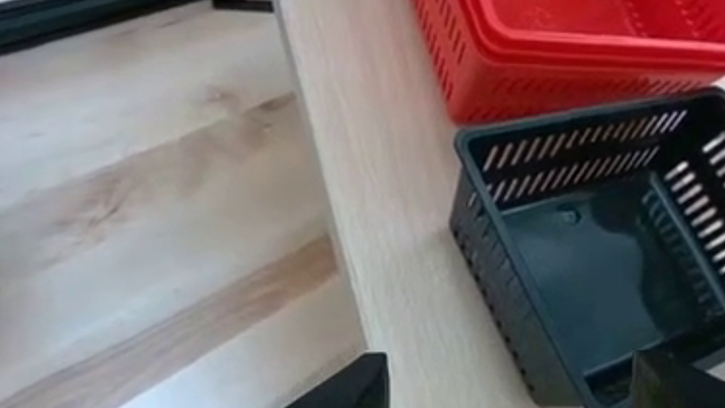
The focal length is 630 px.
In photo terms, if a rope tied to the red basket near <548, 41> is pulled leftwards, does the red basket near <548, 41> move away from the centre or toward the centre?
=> Toward the centre.
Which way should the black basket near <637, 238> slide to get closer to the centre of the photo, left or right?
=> Left.
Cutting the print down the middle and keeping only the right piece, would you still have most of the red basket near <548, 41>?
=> Yes.
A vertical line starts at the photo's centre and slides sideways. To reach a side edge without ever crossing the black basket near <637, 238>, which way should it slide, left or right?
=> Left.
